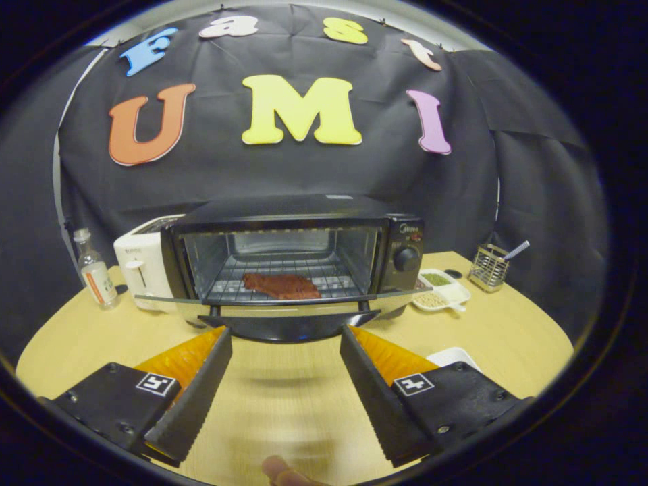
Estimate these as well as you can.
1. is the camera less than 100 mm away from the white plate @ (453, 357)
no
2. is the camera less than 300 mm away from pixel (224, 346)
yes
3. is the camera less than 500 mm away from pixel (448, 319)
yes
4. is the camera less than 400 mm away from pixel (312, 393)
yes
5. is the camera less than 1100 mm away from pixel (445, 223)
yes
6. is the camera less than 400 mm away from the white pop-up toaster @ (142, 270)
yes
